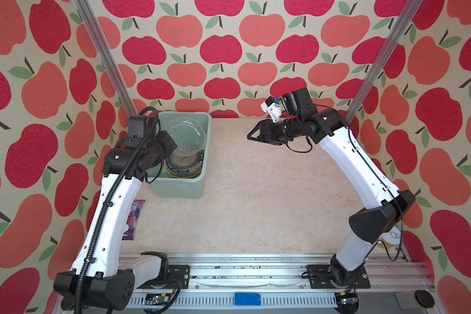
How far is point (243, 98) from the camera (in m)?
1.17
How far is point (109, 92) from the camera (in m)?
0.97
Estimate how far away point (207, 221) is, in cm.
89.0
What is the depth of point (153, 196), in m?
0.94
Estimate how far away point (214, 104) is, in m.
1.20
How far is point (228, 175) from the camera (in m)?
1.01
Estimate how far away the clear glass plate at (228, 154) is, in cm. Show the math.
Endpoints: (219, 144), (237, 163)
True span ≈ 13.8 cm
Span in pixels = √((237 − 219)² + (163 − 144)²) = 26 px
Focal length ≈ 220 px
Depth = focal length × true span / span in pixels = 220 × 13.8 / 26 = 116.8 cm
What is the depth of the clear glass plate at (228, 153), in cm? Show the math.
Endpoints: (218, 163), (237, 143)
True span ≈ 14.5 cm
Span in pixels = √((237 − 218)² + (163 − 143)²) = 28 px
Depth = focal length × true span / span in pixels = 220 × 14.5 / 28 = 113.9 cm
